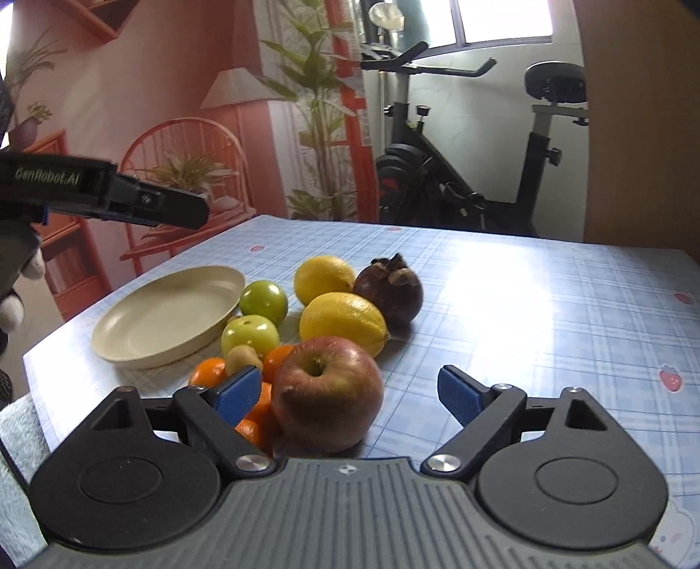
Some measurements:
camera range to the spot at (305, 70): 0.941 m
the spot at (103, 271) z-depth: 0.789 m
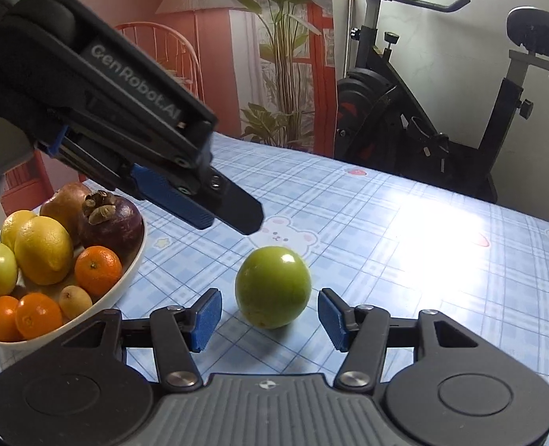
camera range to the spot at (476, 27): 0.708 m
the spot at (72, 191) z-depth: 0.234 m
